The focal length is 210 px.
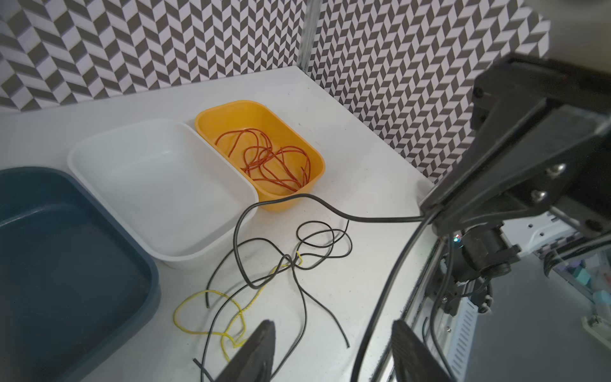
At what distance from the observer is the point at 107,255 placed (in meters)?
0.303

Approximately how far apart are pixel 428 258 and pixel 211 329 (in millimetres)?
446

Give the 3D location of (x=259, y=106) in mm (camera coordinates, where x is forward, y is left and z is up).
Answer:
(502, 157, 221)

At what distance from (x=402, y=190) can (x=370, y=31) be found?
18.23 inches

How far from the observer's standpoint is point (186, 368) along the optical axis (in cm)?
26.7

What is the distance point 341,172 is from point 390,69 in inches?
13.84

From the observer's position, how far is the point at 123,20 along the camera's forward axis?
16.12 inches

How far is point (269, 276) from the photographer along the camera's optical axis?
1.186ft

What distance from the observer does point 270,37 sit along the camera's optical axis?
2.198ft

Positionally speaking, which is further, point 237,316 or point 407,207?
point 407,207

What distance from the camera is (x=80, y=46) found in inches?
15.31

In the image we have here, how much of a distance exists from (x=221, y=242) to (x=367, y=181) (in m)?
0.409

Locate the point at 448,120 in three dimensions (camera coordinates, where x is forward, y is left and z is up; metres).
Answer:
(0.620, -0.352, 0.238)

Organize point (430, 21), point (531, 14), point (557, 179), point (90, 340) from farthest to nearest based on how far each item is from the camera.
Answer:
1. point (430, 21)
2. point (531, 14)
3. point (90, 340)
4. point (557, 179)

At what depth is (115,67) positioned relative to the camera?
17.33 inches

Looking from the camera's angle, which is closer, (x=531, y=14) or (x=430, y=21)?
(x=531, y=14)

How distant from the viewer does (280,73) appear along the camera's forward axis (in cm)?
76.5
